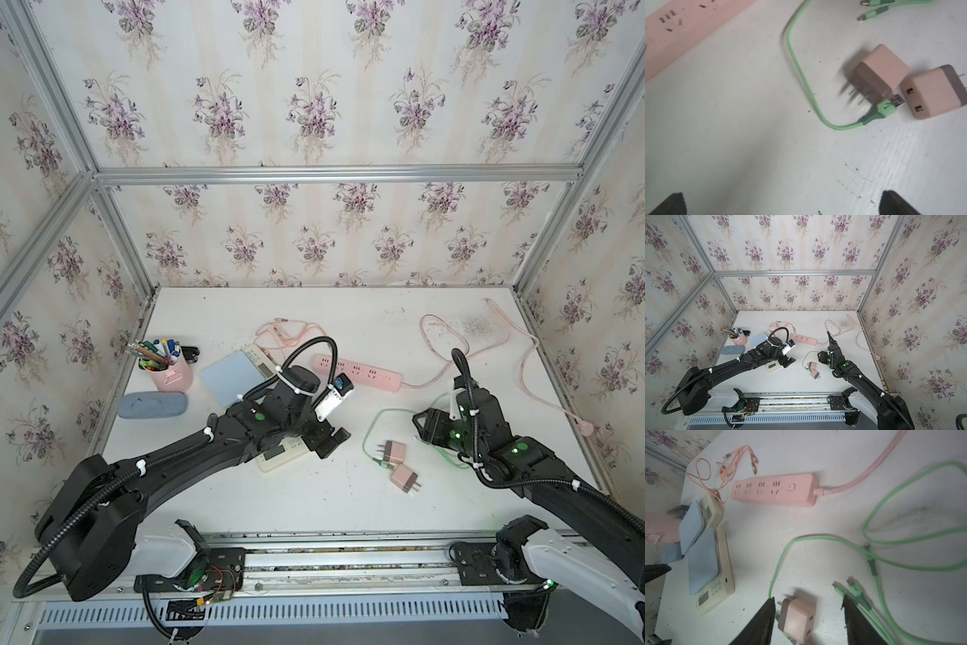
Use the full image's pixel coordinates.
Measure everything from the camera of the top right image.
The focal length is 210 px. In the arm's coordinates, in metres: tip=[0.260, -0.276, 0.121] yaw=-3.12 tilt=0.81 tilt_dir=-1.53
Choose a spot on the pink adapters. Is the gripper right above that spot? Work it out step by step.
Pink adapters: pixel (880, 72)
Where the gripper would land: (788, 181)
Offset right in the picture ≈ 0.094 m
Offset up in the picture ≈ 0.096 m
Picture right, in the arm's axes = (cos(yaw), sin(yaw)) = (cos(-3.12), sin(-3.12)) = (-1.000, -0.022)
Picture up, in the arm's axes = (-sin(yaw), cos(yaw)) = (0.022, -1.000)
Move = offset right × picture right + offset up × picture up = 0.094 × (-1.000, -0.022) + 0.096 × (0.022, -1.000) = (-0.092, -0.098) m
New position = tip + move = (0.260, -0.276) + (-0.092, -0.098) = (0.168, -0.374) m
Length of the move = √((-0.092)² + (-0.098)²) = 0.134 m
Lined up (within 0.02 m)? 0.134 ≥ 0.02, so no
